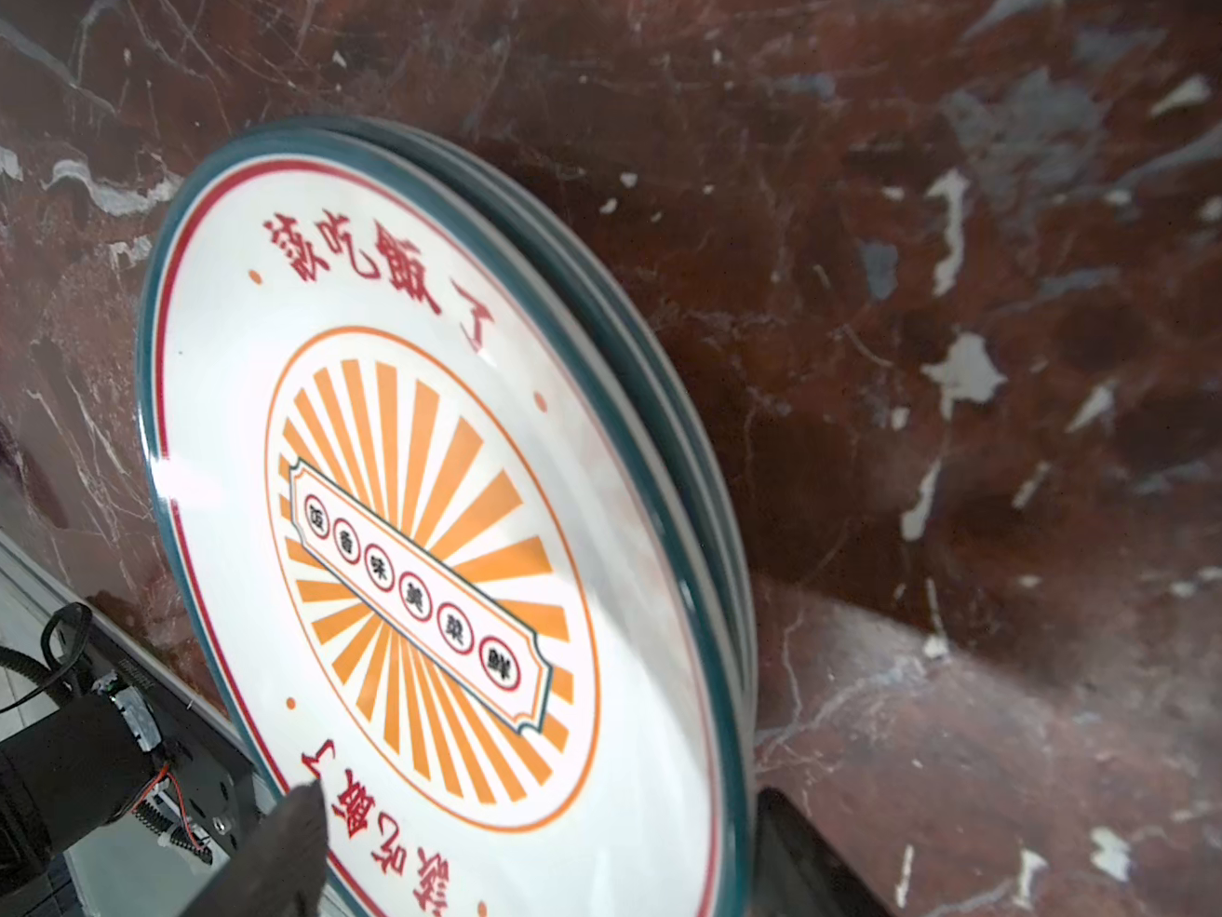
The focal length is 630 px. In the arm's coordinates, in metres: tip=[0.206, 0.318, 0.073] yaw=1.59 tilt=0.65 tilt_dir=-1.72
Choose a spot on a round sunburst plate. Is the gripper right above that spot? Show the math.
Round sunburst plate: pixel (433, 546)
Spot straight below the gripper: (613, 698)
Offset right in the image ≈ -0.054 m
Offset up in the image ≈ 0.009 m
Image right, in the arm's axes = (cos(yaw), sin(yaw)) = (cos(1.59), sin(1.59)) = (-0.019, 1.000)
Image up, in the arm's axes = (-sin(yaw), cos(yaw)) = (-1.000, -0.019)
Move = offset right * image right + offset up * image up = -0.054 * (-0.019, 1.000) + 0.009 * (-1.000, -0.019) = (-0.008, -0.054) m
New position = tip + move = (0.206, 0.318) + (-0.008, -0.054) = (0.198, 0.264) m
Length of the move = sqrt((-0.008)^2 + (-0.054)^2) = 0.055 m
Lined up (within 0.02 m)? 0.055 >= 0.02, so no
